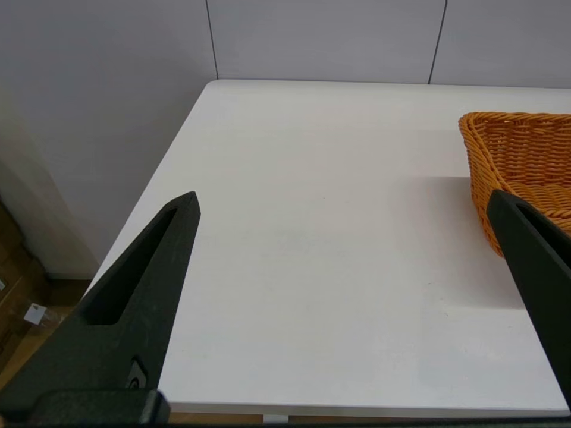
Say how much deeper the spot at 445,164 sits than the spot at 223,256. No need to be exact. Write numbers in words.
Twelve centimetres.
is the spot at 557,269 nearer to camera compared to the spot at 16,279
Yep.
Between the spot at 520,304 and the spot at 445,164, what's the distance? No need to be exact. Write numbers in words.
Twenty-three centimetres.
